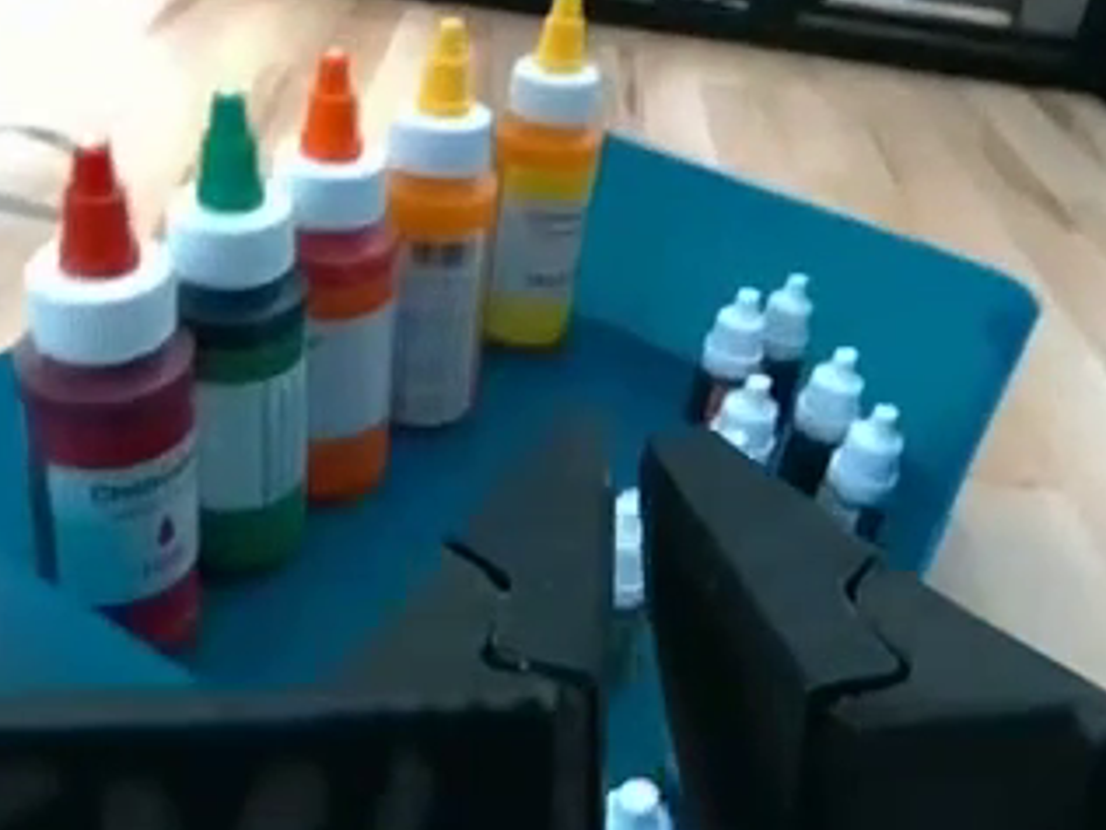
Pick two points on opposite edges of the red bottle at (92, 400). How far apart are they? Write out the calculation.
True size ≈ 3.1 cm
Endpoints: (27, 404), (192, 396)
Apparent size = √((192 − 27)² + (404 − 396)²) = 165 px
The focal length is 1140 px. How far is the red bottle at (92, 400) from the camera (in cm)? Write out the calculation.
Depth = focal length × true size / apparent size = 1140 × 3.1 / 165 = 21.4 cm
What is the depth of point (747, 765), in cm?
7.3
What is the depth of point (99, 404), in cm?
22.0
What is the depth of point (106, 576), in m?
0.237
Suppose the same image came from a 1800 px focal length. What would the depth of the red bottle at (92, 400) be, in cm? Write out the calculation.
Depth = focal length × true size / apparent size = 1800 × 3.1 / 165 = 33.8 cm
